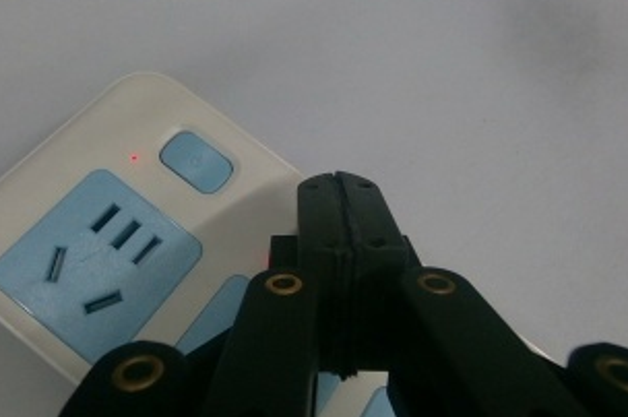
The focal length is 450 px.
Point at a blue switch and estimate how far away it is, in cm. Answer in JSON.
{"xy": [197, 159], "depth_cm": 11.4}
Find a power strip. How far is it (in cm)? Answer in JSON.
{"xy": [104, 254], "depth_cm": 10.1}
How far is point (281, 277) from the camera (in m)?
0.074
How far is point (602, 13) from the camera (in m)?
0.212
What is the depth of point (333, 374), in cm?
8.2
